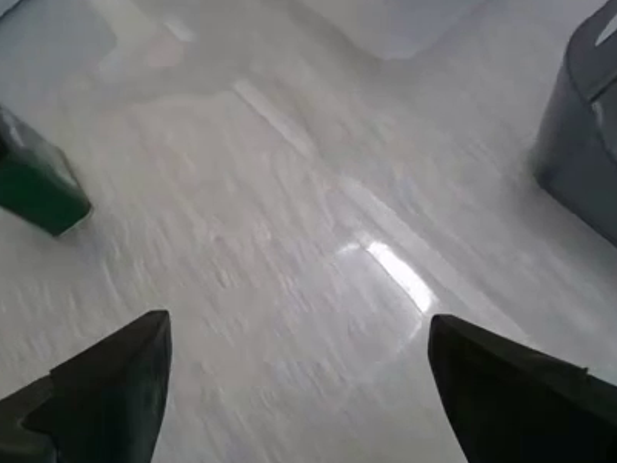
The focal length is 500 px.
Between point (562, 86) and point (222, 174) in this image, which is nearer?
point (562, 86)

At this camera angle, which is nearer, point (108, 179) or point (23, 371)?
point (23, 371)

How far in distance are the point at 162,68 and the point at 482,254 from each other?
0.753 ft

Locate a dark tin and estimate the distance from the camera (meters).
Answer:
[2, 162], 0.220 meters

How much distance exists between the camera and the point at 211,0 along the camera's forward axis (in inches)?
13.38

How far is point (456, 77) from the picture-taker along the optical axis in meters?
0.295

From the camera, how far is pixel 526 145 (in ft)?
0.905

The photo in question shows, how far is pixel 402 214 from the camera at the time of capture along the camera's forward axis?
0.890 feet

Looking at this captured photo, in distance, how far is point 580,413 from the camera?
0.219ft

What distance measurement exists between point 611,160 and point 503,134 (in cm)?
7.9

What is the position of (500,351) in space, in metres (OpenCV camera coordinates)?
(0.032, 0.020, 0.087)

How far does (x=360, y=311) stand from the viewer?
257 mm

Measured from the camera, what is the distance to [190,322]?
0.869ft

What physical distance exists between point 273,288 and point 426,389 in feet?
0.298

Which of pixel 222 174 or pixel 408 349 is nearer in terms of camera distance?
pixel 408 349

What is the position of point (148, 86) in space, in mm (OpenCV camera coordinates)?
(-106, -96, 323)

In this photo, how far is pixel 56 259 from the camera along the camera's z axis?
0.945 feet

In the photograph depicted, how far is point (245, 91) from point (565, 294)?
209mm
